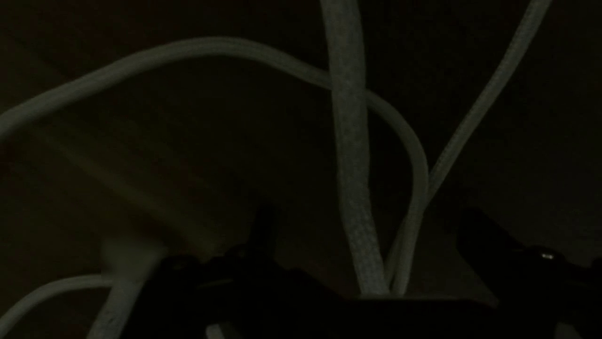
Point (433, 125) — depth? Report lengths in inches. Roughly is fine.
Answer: 6
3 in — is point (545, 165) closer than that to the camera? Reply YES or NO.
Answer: NO.
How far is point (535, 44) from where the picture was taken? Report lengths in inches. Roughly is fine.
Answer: 6
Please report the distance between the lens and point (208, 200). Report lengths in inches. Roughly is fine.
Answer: 6
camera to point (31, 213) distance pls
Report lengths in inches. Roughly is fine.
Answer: 6
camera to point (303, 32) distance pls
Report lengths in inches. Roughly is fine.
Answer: 5
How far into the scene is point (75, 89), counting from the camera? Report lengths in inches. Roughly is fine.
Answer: 6
